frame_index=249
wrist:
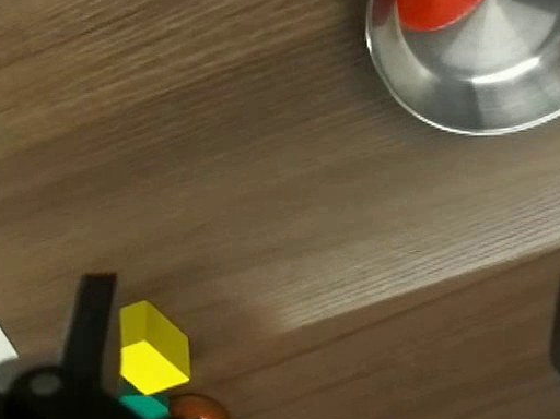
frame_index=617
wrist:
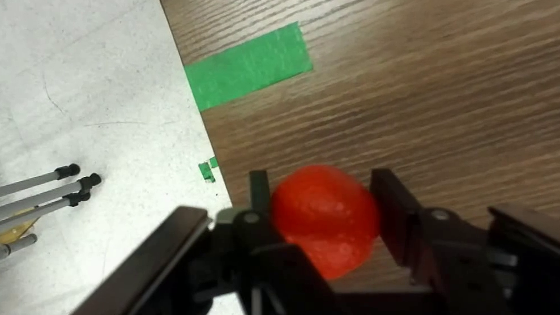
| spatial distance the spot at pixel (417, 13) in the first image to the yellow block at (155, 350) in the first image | 0.227 m |
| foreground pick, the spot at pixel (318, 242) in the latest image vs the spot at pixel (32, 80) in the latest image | the spot at pixel (318, 242) in the latest image |
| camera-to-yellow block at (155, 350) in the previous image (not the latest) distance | 0.448 m |
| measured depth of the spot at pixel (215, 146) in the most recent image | 0.202 m |
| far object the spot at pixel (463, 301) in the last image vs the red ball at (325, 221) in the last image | the red ball at (325, 221) in the last image |
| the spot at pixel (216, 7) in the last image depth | 0.195 m |
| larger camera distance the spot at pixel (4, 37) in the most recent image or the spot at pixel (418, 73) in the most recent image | the spot at pixel (4, 37) in the most recent image |
